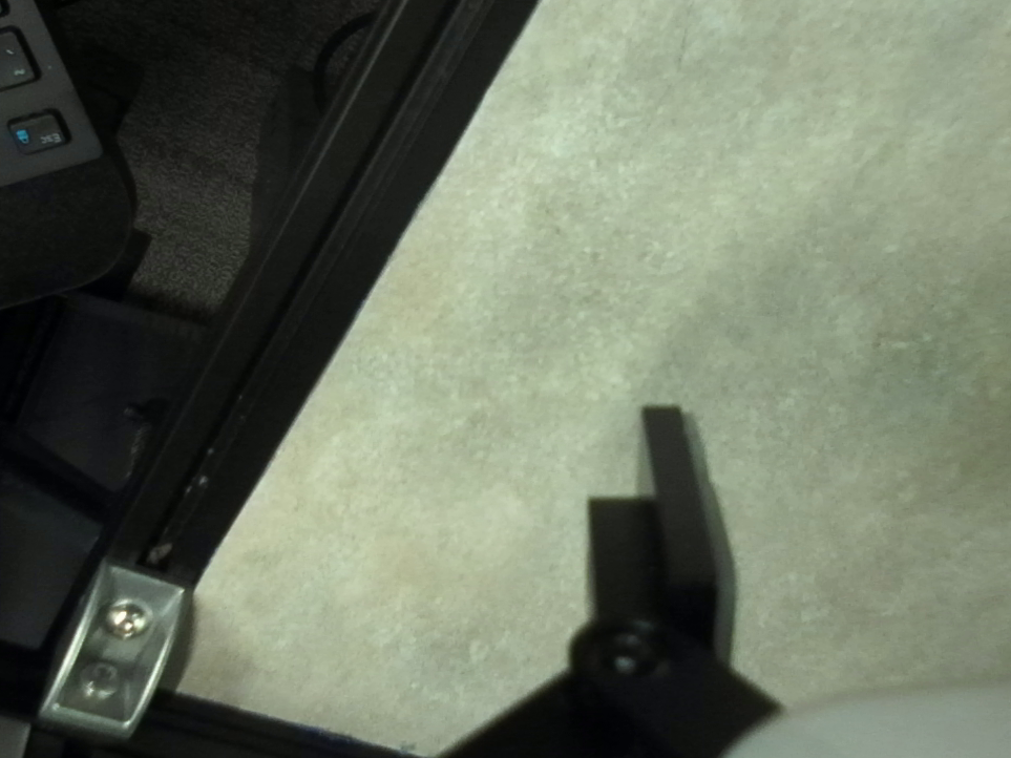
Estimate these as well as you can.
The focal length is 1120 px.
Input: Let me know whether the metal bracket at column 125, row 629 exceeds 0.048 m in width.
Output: No
